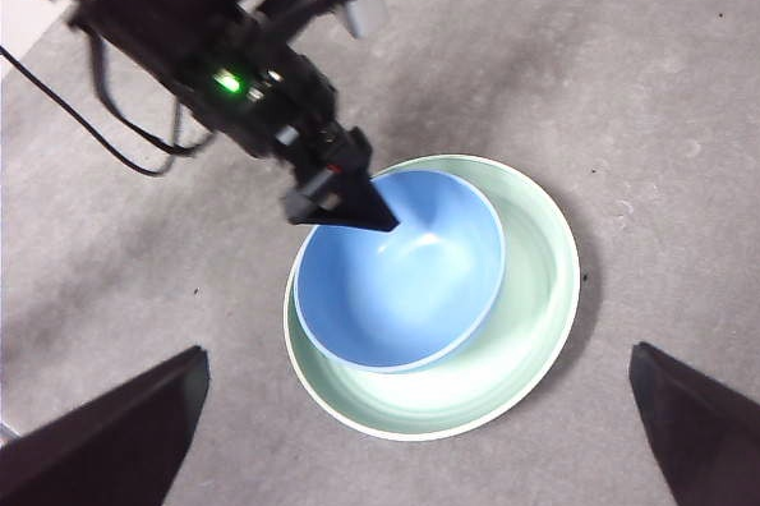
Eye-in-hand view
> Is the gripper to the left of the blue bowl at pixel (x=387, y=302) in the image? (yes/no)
no
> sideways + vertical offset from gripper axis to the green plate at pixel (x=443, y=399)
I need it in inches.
right 0.6 in and down 6.3 in
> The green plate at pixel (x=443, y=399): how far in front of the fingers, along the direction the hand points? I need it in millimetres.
approx. 190 mm
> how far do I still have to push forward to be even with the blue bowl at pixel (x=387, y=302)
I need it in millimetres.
approx. 248 mm
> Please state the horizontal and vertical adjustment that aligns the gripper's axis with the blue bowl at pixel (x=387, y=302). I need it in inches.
left 0.9 in and down 4.8 in
